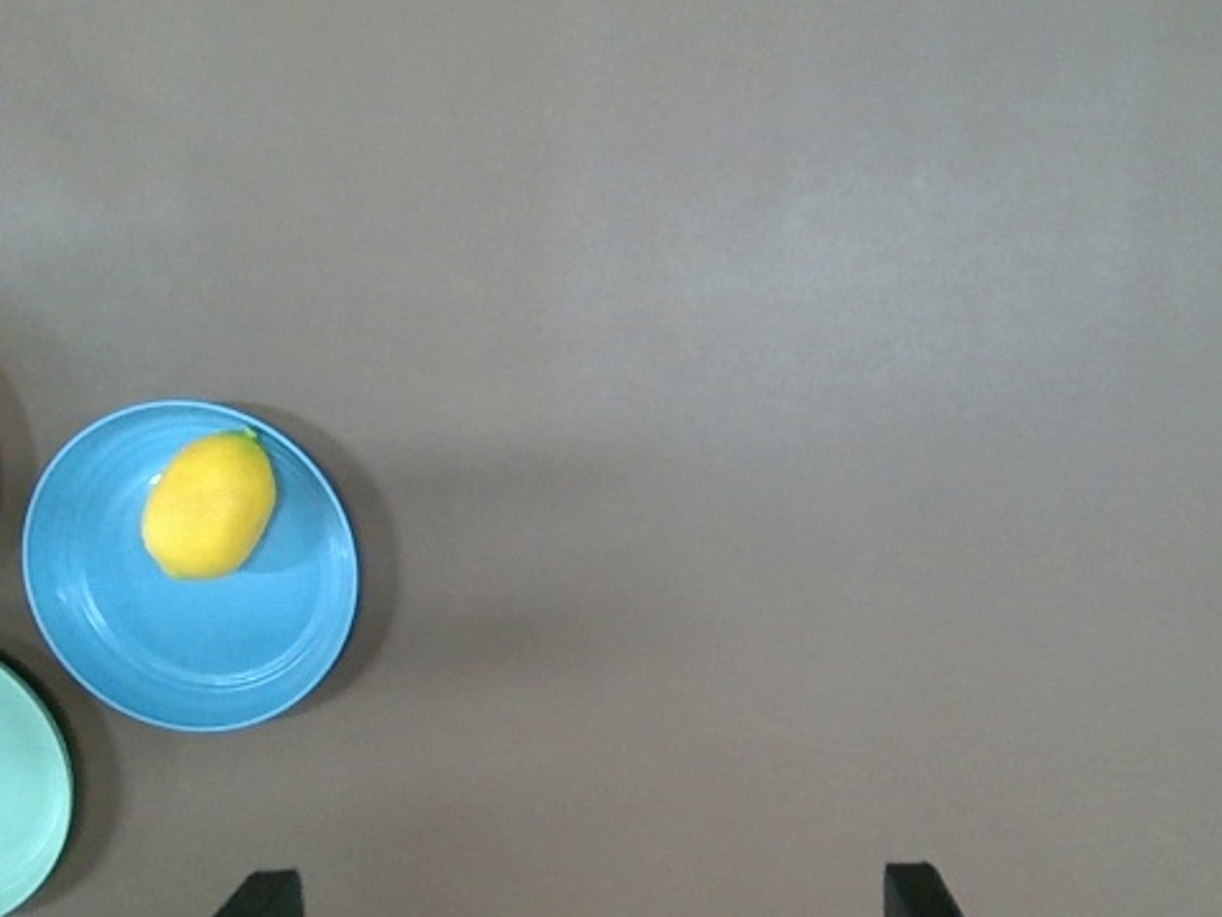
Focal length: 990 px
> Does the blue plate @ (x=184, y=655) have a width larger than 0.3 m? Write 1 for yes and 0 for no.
0
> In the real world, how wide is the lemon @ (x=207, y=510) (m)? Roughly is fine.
0.06
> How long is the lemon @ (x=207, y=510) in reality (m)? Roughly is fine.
0.09
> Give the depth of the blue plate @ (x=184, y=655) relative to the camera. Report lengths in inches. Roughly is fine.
24
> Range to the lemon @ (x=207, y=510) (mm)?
531
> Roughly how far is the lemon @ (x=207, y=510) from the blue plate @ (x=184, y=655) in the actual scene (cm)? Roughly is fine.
12
